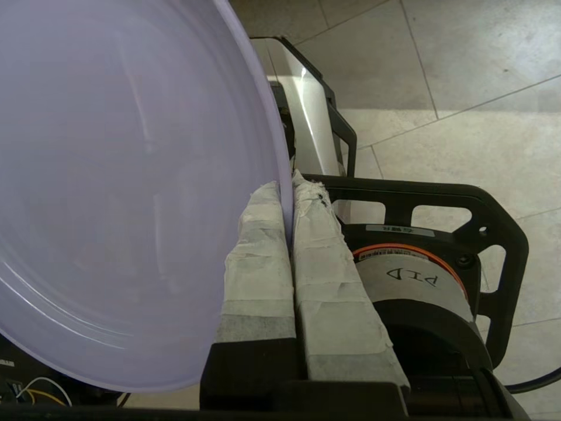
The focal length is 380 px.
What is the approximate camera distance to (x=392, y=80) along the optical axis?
100.3 cm

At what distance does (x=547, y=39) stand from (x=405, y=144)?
381 millimetres

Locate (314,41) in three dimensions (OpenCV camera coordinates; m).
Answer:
(0.090, -0.451, 1.012)

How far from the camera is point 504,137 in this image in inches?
39.18

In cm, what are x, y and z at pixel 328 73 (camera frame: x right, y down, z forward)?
(12.9, -37.2, 103.1)

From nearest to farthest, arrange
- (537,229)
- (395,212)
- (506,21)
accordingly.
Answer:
(395,212)
(506,21)
(537,229)

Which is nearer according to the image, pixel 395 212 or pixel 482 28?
pixel 395 212

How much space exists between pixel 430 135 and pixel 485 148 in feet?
0.460

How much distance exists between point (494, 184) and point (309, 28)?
64.5 centimetres

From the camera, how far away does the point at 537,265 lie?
3.559 feet

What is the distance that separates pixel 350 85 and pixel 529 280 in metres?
0.745

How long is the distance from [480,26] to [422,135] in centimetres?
28.0

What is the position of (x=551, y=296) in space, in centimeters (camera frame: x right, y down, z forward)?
(77.0, 24.6, 110.9)

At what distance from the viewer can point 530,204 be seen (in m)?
1.037

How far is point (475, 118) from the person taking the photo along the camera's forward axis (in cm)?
99.4

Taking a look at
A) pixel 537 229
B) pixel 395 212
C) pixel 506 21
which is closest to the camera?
pixel 395 212

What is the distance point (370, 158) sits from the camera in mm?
1085

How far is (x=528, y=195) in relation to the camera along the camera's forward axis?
1030 millimetres

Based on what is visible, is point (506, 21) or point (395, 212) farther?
point (506, 21)

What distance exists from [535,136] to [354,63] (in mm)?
490

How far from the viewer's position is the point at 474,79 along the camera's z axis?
3.164ft

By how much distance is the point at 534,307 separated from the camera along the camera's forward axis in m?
1.131

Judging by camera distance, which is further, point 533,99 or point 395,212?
point 533,99
